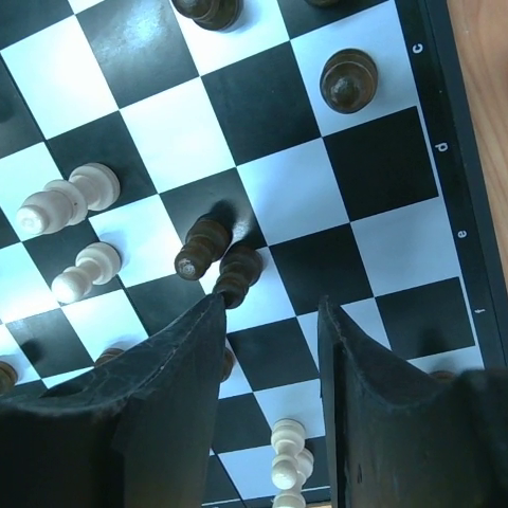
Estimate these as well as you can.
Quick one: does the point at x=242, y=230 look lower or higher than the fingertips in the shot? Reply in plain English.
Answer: In the shot, the point at x=242, y=230 appears higher than the fingertips.
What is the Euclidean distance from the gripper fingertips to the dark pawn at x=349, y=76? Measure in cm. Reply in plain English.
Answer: The dark pawn at x=349, y=76 is 7.6 centimeters away.
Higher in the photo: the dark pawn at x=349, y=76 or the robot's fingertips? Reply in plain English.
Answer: The dark pawn at x=349, y=76 is higher in the photo.
